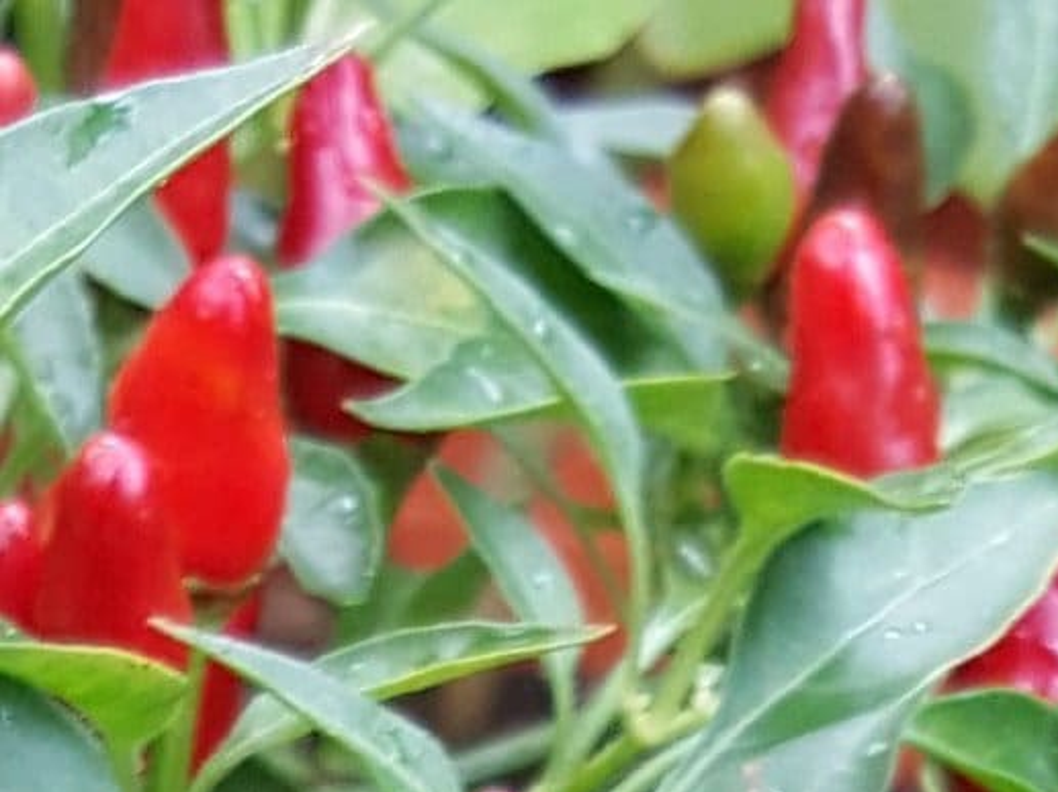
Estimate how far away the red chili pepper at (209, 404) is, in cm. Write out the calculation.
Edges: (198, 267), (232, 593)
Real span ≈ 2.1 cm
Span in the image = √((232 - 198)² + (593 - 267)²) = 328 px
Focal length ≈ 8460 px
Distance from the camera = focal length · real span / span in the image = 8460 · 2.1 / 328 = 54.2 cm
